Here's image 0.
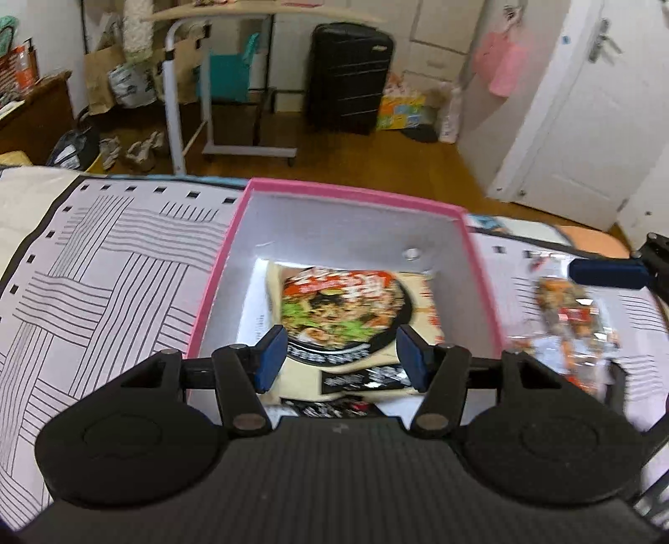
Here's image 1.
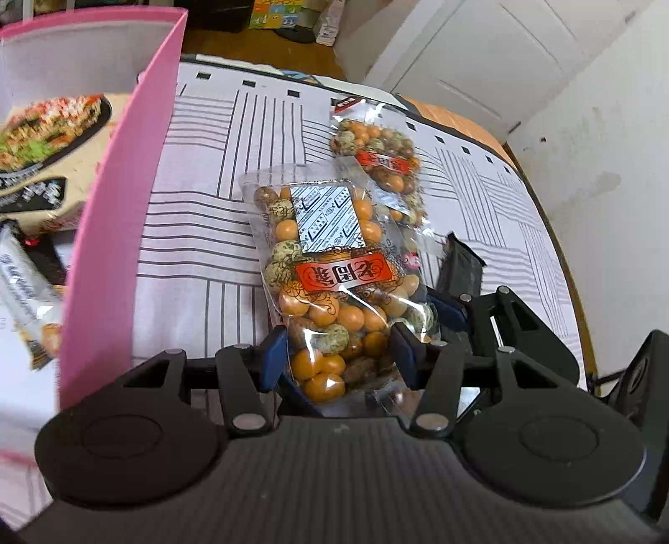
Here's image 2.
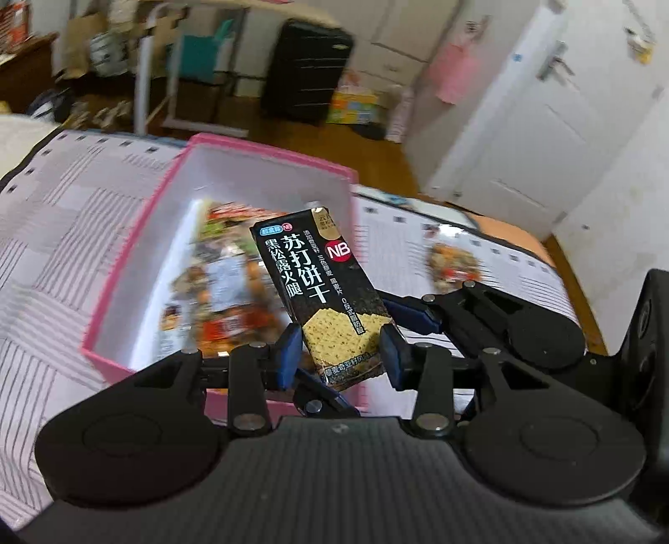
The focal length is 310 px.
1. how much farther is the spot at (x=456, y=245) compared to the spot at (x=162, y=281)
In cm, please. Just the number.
22
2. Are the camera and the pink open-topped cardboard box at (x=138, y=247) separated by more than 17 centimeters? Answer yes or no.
Yes.
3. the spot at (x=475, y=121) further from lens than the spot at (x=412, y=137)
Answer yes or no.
No.
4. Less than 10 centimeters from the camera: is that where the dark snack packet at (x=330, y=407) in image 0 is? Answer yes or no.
No.
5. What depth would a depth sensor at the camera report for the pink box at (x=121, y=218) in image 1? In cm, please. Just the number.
13
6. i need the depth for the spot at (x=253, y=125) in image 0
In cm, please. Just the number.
124
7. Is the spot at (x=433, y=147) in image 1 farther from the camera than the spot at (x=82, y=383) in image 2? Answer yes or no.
Yes.
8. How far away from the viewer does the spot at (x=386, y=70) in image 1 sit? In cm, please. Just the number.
113
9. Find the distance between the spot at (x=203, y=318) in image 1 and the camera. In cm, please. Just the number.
18
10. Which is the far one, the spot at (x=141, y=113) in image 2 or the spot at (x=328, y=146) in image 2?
spot at (x=328, y=146) in image 2
